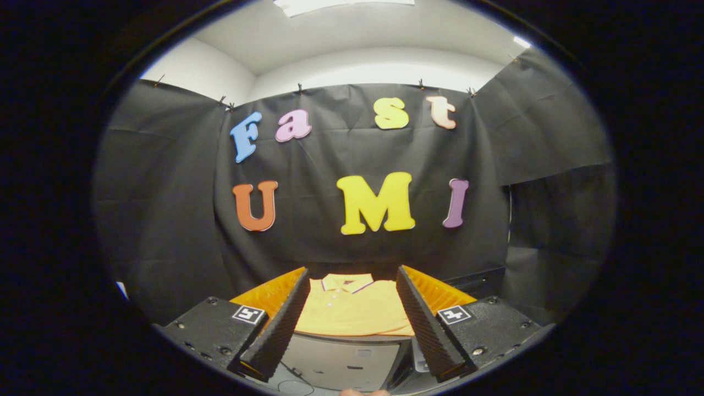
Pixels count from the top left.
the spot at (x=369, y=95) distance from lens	0.816 m.
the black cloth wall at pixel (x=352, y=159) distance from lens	0.817 m.
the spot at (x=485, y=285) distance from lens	0.429 m.
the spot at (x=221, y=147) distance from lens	0.809 m.
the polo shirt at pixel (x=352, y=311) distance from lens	0.336 m.
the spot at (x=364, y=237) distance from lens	0.831 m.
